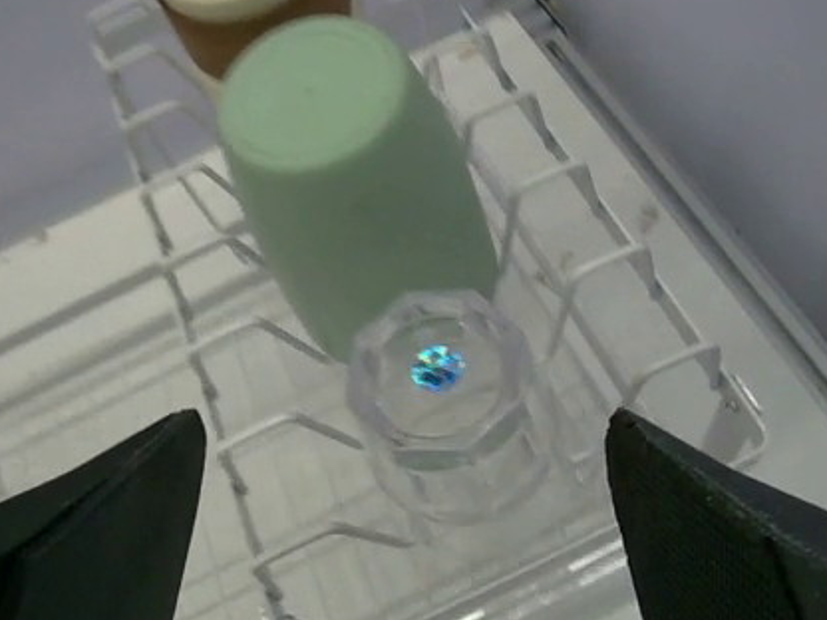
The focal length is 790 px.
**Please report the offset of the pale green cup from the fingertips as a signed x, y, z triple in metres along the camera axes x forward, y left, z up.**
(0.047, 0.012, 0.051)

